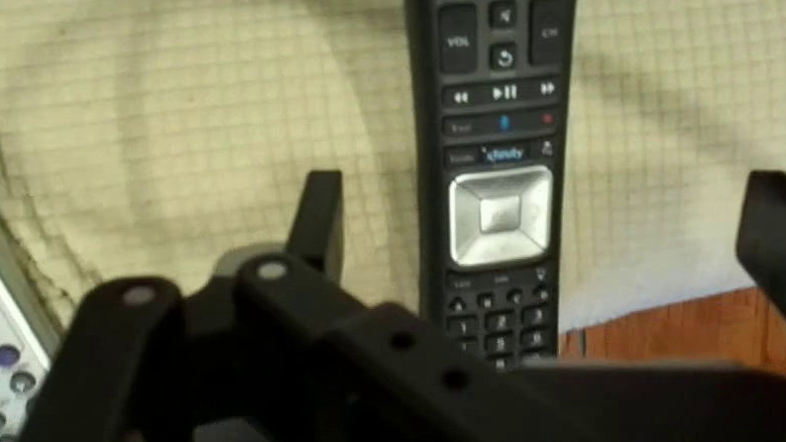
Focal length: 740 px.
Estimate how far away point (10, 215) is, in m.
0.23
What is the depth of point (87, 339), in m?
0.10
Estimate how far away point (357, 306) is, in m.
0.10
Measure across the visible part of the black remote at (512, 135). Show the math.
True size ≈ 4.6 cm
Edges: (417, 140), (565, 133)
Apparent size = √((565 - 417)² + (140 - 133)²) = 148 px
